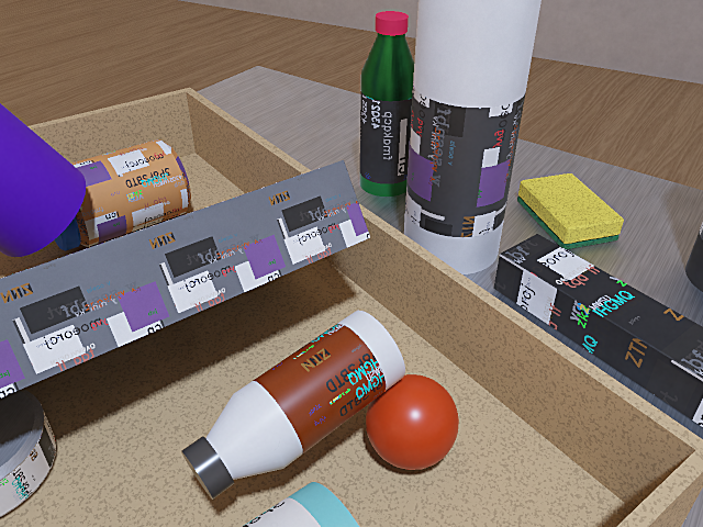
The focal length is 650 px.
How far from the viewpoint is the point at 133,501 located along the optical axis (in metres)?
0.386

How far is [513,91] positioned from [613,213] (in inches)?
7.71

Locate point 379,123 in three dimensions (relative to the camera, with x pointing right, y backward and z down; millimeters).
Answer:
(27, -624, -135)

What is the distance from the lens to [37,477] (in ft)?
1.269

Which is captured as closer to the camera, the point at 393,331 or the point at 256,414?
the point at 256,414

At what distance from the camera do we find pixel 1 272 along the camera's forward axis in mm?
561

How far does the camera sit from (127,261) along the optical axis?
1.178 ft

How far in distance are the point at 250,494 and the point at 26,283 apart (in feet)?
0.570

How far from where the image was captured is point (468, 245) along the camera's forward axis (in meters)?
0.547

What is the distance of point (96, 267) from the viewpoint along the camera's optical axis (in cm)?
35.1

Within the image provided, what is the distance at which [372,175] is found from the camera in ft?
2.167

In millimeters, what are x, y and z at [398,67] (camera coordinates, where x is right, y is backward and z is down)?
(43, -596, -180)

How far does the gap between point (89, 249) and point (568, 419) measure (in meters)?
0.296

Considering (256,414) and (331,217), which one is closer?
(256,414)

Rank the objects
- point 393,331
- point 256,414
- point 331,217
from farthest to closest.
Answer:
1. point 393,331
2. point 331,217
3. point 256,414

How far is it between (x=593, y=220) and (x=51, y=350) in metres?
0.463

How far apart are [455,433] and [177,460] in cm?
17.3

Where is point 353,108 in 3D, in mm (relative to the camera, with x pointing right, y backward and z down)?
(2, -851, -204)

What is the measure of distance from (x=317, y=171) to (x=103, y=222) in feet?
0.778

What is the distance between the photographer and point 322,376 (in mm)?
350

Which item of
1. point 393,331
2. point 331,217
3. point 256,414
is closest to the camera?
point 256,414

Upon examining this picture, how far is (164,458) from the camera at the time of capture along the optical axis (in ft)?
1.344
